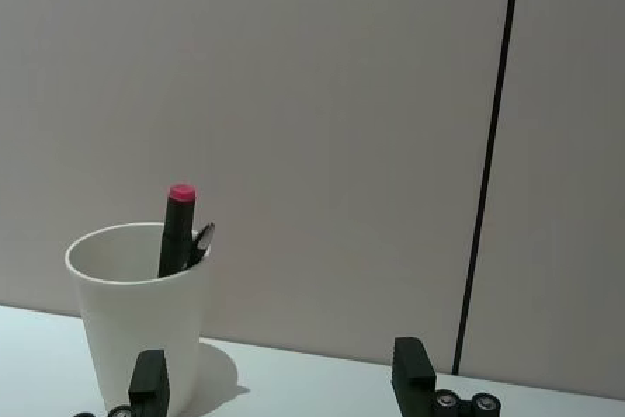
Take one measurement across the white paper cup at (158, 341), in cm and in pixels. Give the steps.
Physical span ≈ 13.0 cm
Endpoints: (127, 225), (178, 412)
Apparent span = sqrt((178 - 127)^2 + (412 - 225)^2) = 194 px
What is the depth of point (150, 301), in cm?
31.6
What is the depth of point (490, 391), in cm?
39.0
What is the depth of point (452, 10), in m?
0.336
